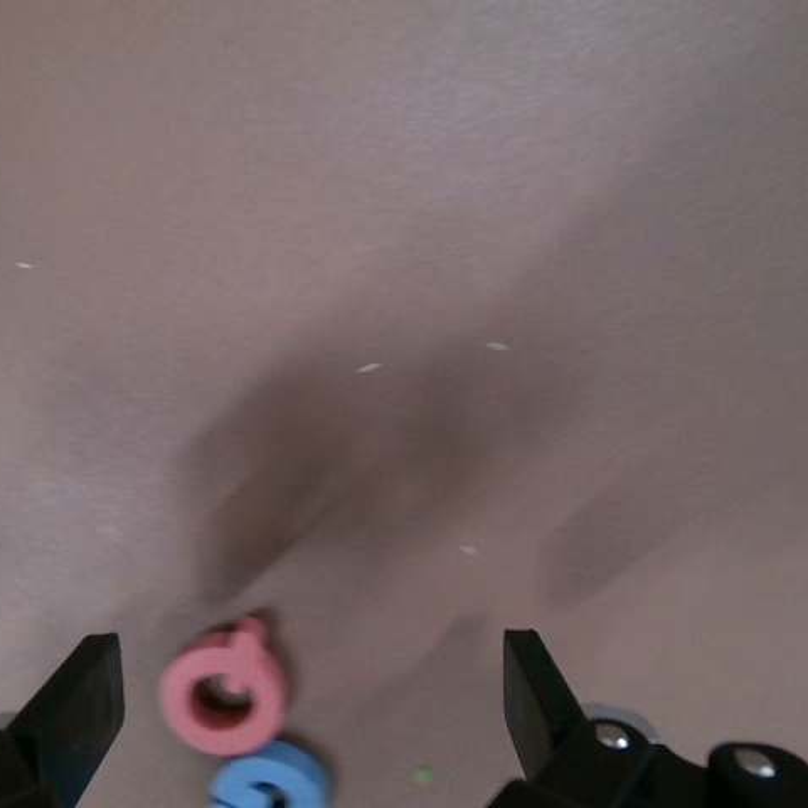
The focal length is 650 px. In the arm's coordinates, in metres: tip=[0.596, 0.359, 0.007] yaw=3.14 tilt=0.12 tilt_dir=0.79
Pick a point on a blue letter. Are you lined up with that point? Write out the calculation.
Blue letter: at (273, 783)
Going straight down, the gripper lands at: (319, 618)
Offset right in the image ~ -0.015 m
Offset up in the image ~ -0.051 m
Image right, in the arm's axes = (cos(yaw), sin(yaw)) = (cos(3.14), sin(3.14)) = (-1.000, 0.002)
Image up, in the arm's axes = (-sin(yaw), cos(yaw)) = (-0.002, -1.000)
Move = offset right * image right + offset up * image up = -0.015 * (-1.000, 0.002) + (-0.051) * (-0.002, -1.000) = (0.015, 0.051) m
Target = tip + move = (0.596, 0.359) + (0.015, 0.051) = (0.611, 0.410) m
Distance to move = sqrt(0.015**2 + 0.051**2) = 0.053 m
Lined up (within 0.02 m)? 0.053 >= 0.02, so no
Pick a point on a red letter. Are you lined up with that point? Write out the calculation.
Red letter: at (221, 694)
Going straight down, the gripper lands at: (319, 618)
Offset right in the image ~ -0.029 m
Offset up in the image ~ -0.023 m
Image right, in the arm's axes = (cos(yaw), sin(yaw)) = (cos(3.14), sin(3.14)) = (-1.000, 0.002)
Image up, in the arm's axes = (-sin(yaw), cos(yaw)) = (-0.002, -1.000)
Move = offset right * image right + offset up * image up = -0.029 * (-1.000, 0.002) + (-0.023) * (-0.002, -1.000) = (0.029, 0.023) m
Target = tip + move = (0.596, 0.359) + (0.029, 0.023) = (0.625, 0.382) m
Distance to move = sqrt(0.029**2 + 0.023**2) = 0.037 m
Lined up (within 0.02 m)? 0.037 >= 0.02, so no
